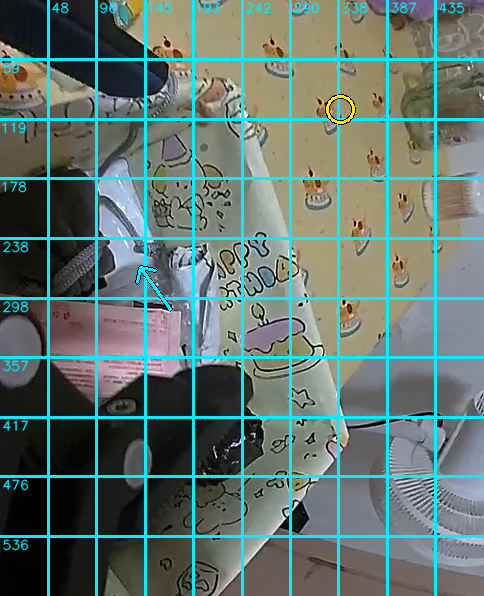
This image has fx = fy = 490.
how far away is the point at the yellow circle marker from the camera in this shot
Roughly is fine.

44 centimetres

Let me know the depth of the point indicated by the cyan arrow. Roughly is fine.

24 centimetres

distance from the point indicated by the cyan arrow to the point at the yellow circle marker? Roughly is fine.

30 centimetres

